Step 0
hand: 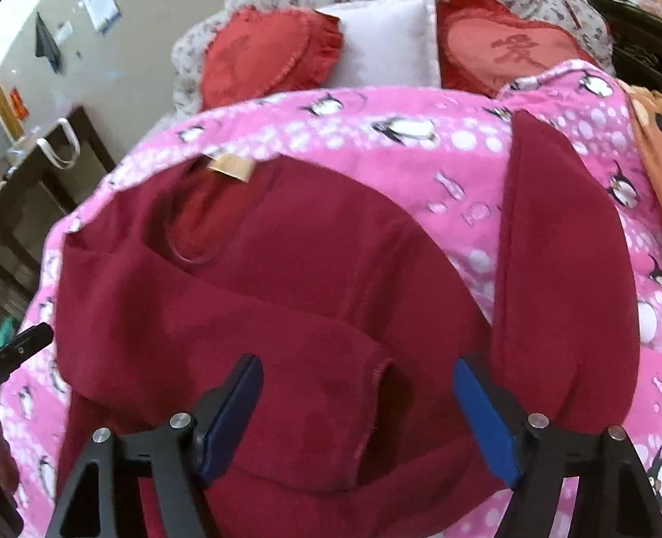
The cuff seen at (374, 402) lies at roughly 12.2 cm from the camera.
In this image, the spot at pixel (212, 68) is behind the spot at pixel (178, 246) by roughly 37.3 cm.
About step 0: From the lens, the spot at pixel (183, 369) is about 15.3 cm away.
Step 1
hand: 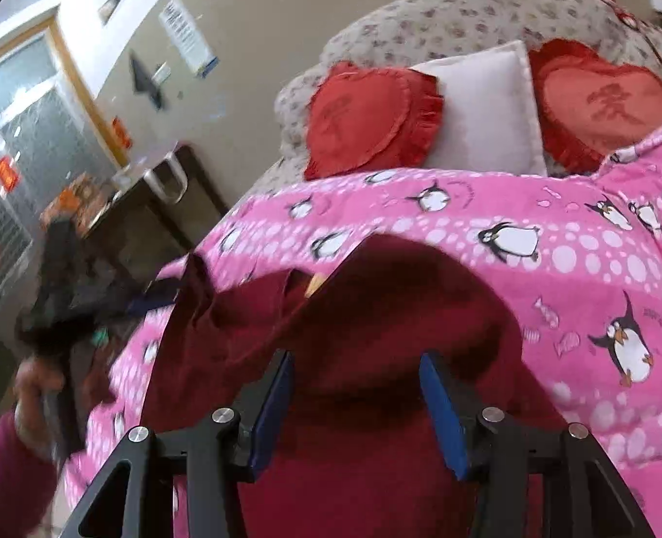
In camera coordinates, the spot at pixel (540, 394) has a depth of 12.3 cm.
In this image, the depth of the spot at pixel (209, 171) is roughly 171.8 cm.
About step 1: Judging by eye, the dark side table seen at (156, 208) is 216.4 cm from the camera.
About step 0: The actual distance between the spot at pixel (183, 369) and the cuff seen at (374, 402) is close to 11.0 cm.
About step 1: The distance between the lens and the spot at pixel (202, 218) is 204.8 cm.
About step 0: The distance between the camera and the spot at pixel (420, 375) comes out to 12.8 cm.
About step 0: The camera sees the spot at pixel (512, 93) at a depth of 31.1 cm.
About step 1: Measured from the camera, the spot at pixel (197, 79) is 123.4 cm away.
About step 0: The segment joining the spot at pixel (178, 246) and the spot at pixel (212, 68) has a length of 63.8 cm.
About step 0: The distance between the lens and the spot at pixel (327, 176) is 18.6 cm.
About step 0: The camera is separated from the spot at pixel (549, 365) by 10.7 cm.
